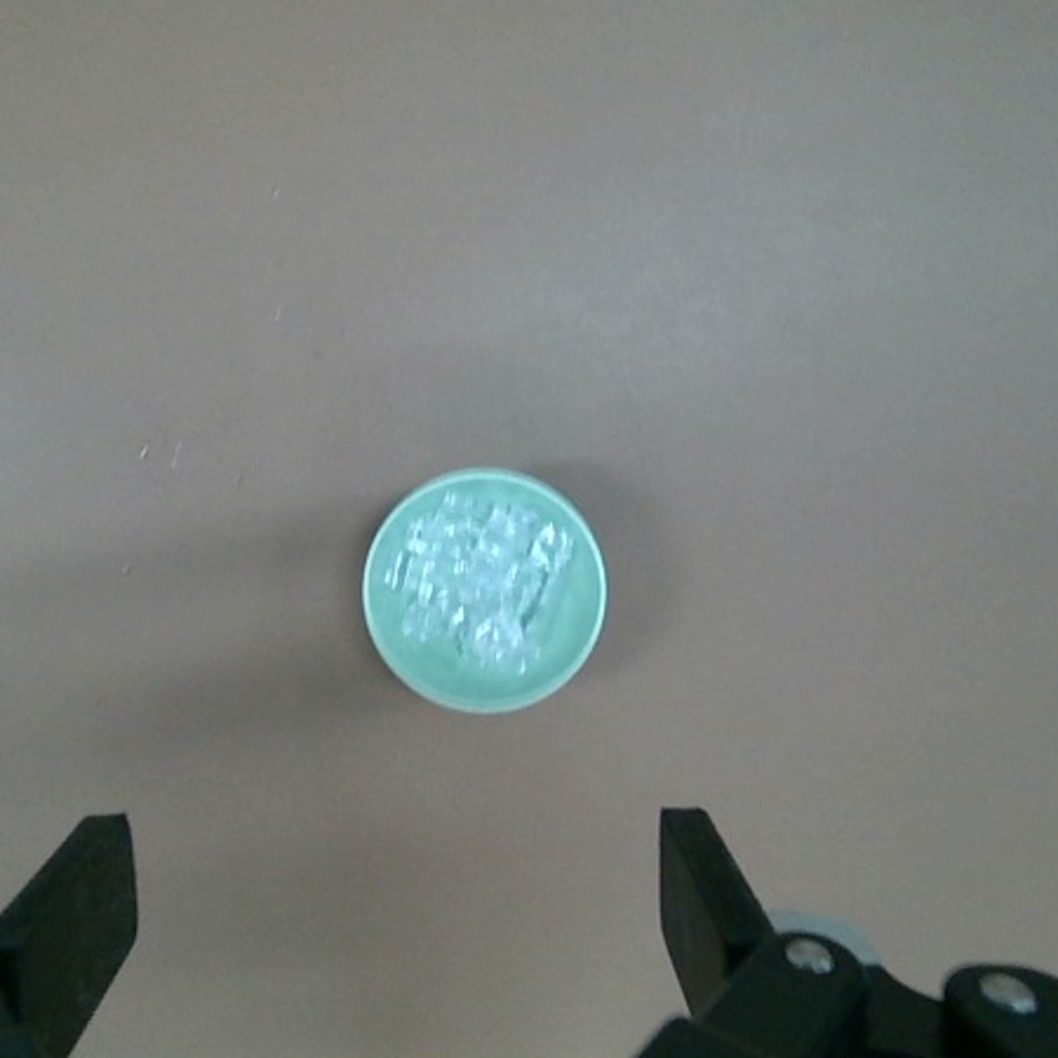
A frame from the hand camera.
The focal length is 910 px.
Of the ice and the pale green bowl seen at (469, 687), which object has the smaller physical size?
the ice
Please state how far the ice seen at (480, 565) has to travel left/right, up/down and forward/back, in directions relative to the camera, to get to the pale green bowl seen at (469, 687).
left: 0.7 cm, down: 7.1 cm, back: 0.0 cm
